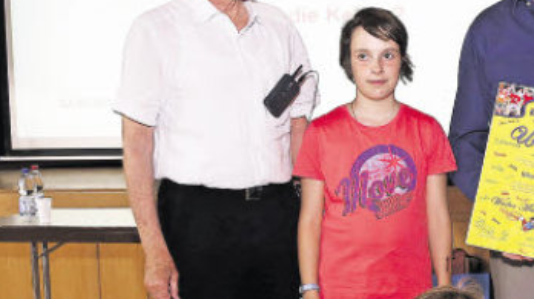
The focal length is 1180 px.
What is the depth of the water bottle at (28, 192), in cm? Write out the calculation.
Edge pixels: (29, 167), (29, 218)
Real size: about 20.2 cm
Size in pixels = 218 - 167 = 51 px
Depth = focal length * real size / size in pixels = 1180 * 20.2 / 51 = 467.4 cm
